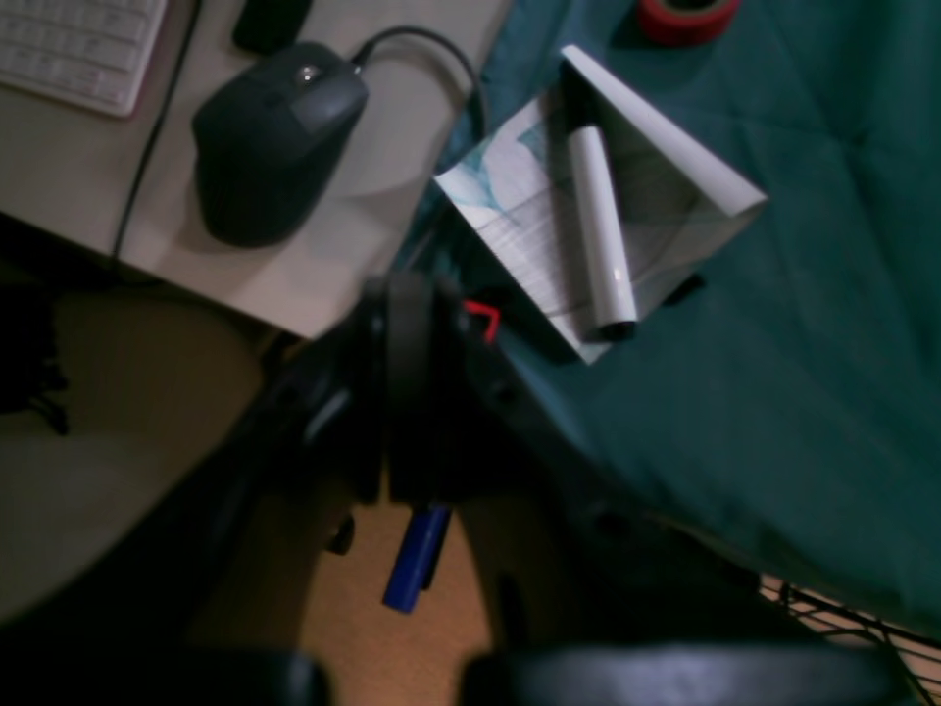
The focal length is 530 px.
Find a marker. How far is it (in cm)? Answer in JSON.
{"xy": [598, 234], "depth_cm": 24.4}
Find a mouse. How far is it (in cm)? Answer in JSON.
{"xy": [274, 138], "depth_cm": 26.5}
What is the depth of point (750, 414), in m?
0.23
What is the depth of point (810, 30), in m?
0.25
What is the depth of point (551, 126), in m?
0.27
